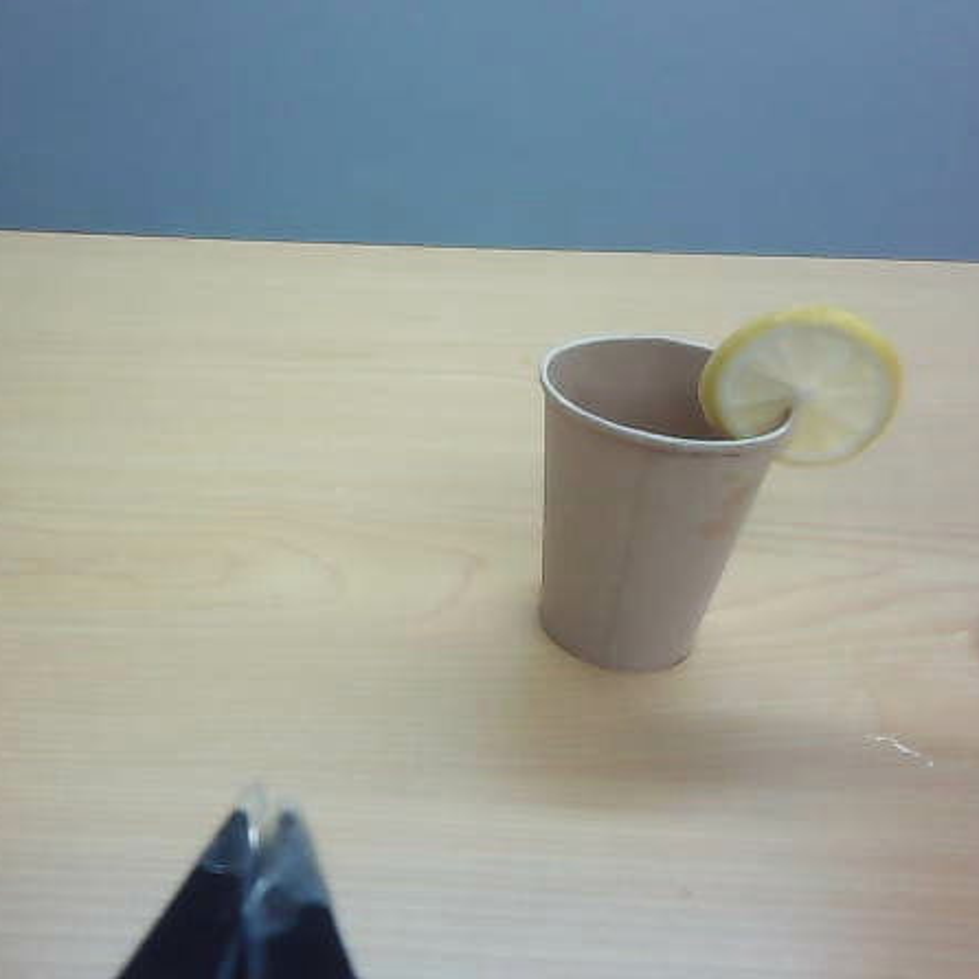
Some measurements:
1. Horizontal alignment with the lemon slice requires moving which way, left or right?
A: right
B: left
A: right
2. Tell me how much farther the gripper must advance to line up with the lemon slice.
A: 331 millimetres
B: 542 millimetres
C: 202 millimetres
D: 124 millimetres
C: 202 millimetres
